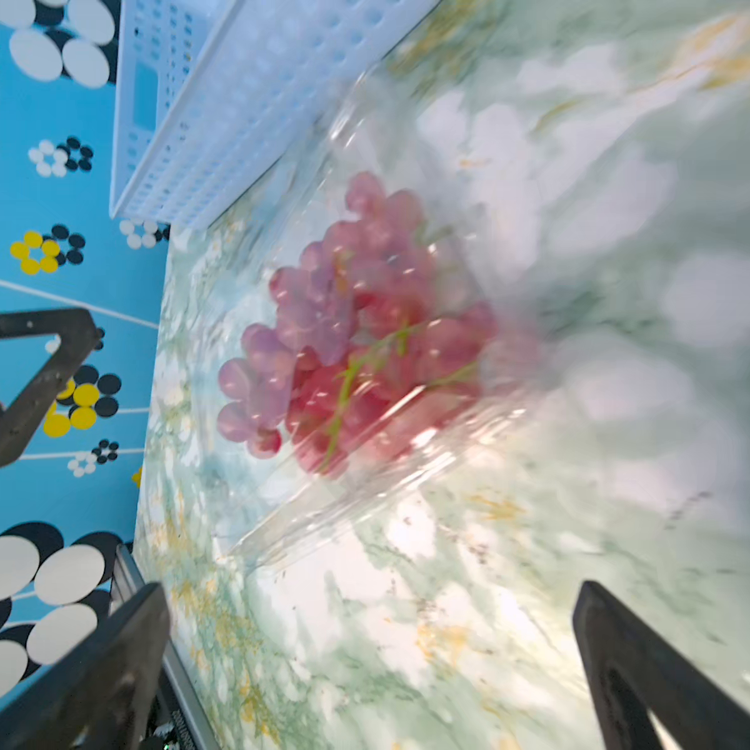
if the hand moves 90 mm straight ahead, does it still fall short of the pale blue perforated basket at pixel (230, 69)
Yes.
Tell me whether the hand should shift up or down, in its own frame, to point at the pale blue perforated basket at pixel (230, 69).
Up.
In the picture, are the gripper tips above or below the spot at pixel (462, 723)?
Above.
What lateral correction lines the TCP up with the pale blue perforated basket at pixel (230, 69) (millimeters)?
Left 75 mm.
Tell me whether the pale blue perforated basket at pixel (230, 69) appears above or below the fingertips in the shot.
Above.
